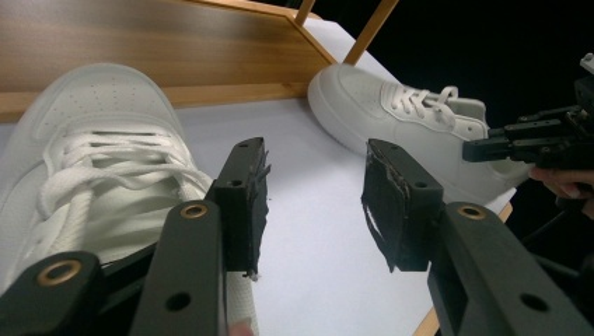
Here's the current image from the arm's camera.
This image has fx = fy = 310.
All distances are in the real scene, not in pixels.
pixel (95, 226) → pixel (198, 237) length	88 millimetres
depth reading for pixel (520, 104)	1054 millimetres
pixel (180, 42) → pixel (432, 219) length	360 millimetres
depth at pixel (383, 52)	1350 millimetres
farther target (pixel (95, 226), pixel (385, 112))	pixel (385, 112)
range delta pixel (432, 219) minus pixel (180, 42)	-273 millimetres
